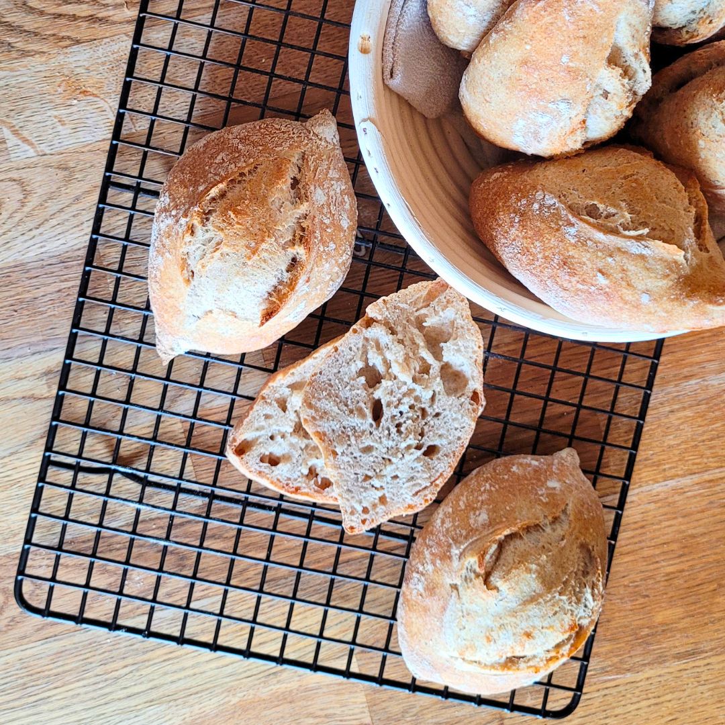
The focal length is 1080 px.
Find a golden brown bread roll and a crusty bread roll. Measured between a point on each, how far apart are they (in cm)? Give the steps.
Golden brown bread roll: pixel (251, 235), depth: about 43.7 cm
Crusty bread roll: pixel (397, 401), depth: about 48.2 cm
Gap across the image: about 9.2 cm
Depth gap = 48.2 - 43.7 = 4.5 cm
Straight-line distance = sqrt(gap across the image^2 + depth gap^2) = sqrt(9.2^2 + 4.5^2) = 10.2 cm
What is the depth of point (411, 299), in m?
0.478
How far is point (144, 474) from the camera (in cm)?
50.6
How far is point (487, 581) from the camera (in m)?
0.460
